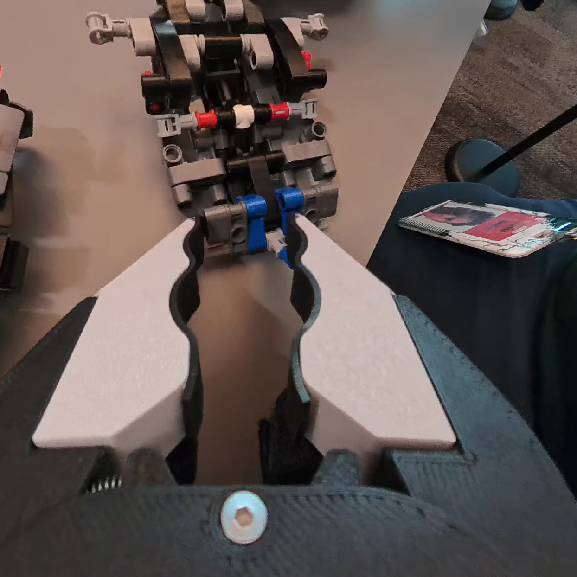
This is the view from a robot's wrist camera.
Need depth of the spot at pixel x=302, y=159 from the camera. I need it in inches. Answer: 5.9 in
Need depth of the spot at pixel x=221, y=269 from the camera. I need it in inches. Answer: 6.1 in
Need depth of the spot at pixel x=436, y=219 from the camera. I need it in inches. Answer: 12.2 in
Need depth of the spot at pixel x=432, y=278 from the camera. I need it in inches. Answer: 11.0 in
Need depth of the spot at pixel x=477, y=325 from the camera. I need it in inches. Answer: 10.7 in
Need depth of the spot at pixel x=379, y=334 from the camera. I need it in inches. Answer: 3.4 in
